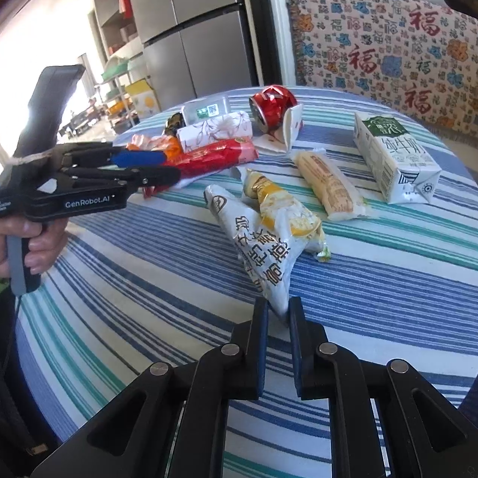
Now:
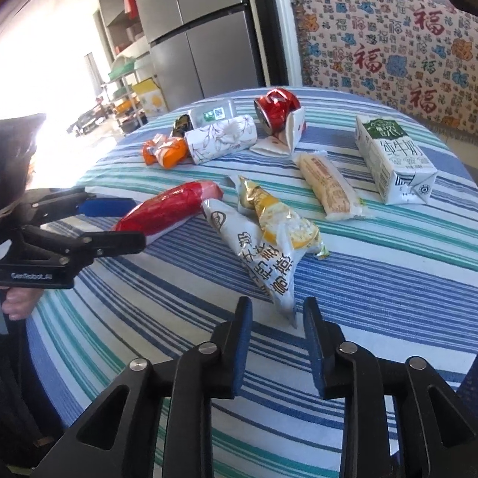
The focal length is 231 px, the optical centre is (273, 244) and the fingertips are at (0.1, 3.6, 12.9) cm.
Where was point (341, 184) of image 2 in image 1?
[343, 182]
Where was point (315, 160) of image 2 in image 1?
[315, 158]
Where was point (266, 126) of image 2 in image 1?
[261, 124]
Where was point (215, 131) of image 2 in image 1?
[209, 127]
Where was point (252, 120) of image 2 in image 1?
[247, 116]
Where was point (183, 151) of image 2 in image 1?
[176, 149]
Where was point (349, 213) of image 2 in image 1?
[352, 213]
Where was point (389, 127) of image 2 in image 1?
[389, 125]
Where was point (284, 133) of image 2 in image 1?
[280, 131]
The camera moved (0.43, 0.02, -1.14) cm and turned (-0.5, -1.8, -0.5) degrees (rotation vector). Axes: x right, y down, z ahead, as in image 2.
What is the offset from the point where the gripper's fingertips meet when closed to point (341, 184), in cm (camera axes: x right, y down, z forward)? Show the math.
Match in image 1: (343, 182)
Lens distortion: small
Without the rotation = (343, 182) rotated by (0.5, 1.8, 0.5) degrees = (352, 180)
Shift in x = 352 - 341 = 11 px
Pixels from centre = 352 - 273 = 79 px
Depth = (focal length * move right - pixels from centre * move ahead) / shift = (231 * 0.43 - 79 * (-1.14)) / 11 = (99.33 - (-90.06)) / 11 = 189.39 / 11 = 17.2 cm
Right of the camera ~ 5.4 cm
Down from the camera ~ -4.7 cm
Offset = (right, down, depth) - fingertips = (5.4, -4.7, 17.2) - (0.1, 3.6, 12.9) = (5.3, -8.3, 4.3) cm
Between the fingers? no
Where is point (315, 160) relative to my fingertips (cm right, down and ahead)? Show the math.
Match in image 1: (315, 158)
Lens distortion: small
Without the rotation = (315, 158) rotated by (0.5, 1.8, 0.5) degrees = (323, 156)
Shift in x = 323 - 315 = 8 px, too small to triangulate
Depth ~ 19.6 cm
Right of the camera ~ 3.8 cm
Down from the camera ~ -7.5 cm
Offset = (right, down, depth) - fingertips = (3.8, -7.5, 19.6) - (0.1, 3.6, 12.9) = (3.7, -11.1, 6.7) cm
Between the fingers? no
